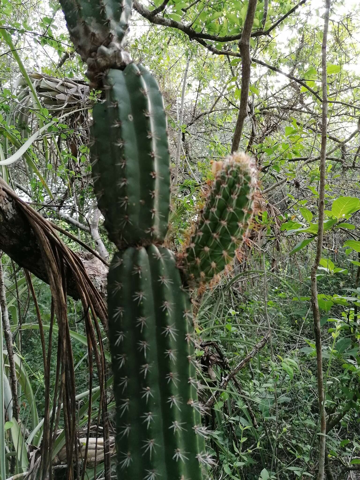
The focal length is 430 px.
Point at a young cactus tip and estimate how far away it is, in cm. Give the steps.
Pixel: (221, 220)
Opposite edges: (196, 286), (247, 155)
Size in the image = √((247 - 196)² + (286 - 155)²) = 141 px
True size ≈ 18.0 cm
Distance from the camera = focal length · true size / size in the image = 430 · 18.0 / 141 = 54.9 cm
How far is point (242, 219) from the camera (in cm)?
54.3
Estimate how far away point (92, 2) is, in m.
0.534
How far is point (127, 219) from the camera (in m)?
0.529
